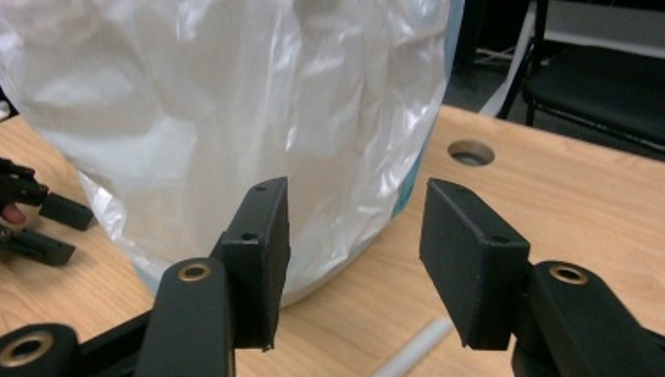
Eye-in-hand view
With the surface at (x=600, y=334) set to zero depth, the surface at (x=409, y=167) sits at 161 millimeters.
The z-distance from the camera to the surface at (x=330, y=323) is 276 millimeters.
The camera sees the surface at (x=622, y=256) at a depth of 319 millimeters.
The z-distance from the camera to the surface at (x=353, y=312) is 282 millimeters.
